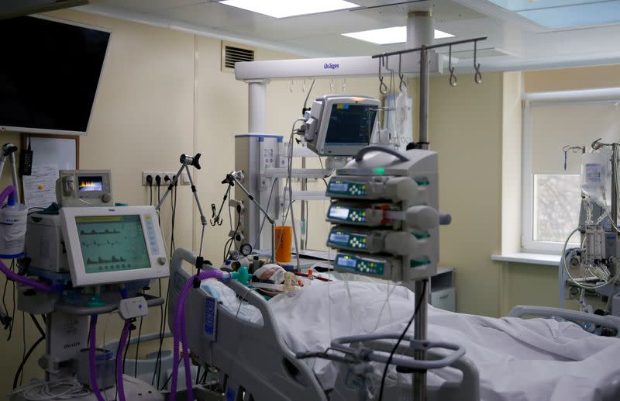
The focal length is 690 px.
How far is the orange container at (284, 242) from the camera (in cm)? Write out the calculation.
Endpoints: (283, 225), (283, 263)
Real size ≈ 22.3 cm
Size in pixels = 263 − 225 = 38 px
Distance = focal length × real size / size in pixels = 690 × 22.3 / 38 = 404.9 cm
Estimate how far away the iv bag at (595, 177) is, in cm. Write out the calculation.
Endpoints: (603, 148), (602, 205)
Real size ≈ 36.6 cm
Size in pixels = √((603 − 602)² + (205 − 148)²) = 57 px
Distance = focal length × real size / size in pixels = 690 × 36.6 / 57 = 443.1 cm
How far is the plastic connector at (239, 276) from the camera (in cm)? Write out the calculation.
Endpoints: (230, 276), (250, 276)
Real size ≈ 10.0 cm
Size in pixels = 250 − 230 = 20 px
Distance = focal length × real size / size in pixels = 690 × 10.0 / 20 = 345.0 cm
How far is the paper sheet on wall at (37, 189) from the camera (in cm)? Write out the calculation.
Endpoints: (40, 166), (40, 208)
Real size ≈ 23.5 cm
Size in pixels = 208 − 166 = 42 px
Distance = focal length × real size / size in pixels = 690 × 23.5 / 42 = 386.1 cm
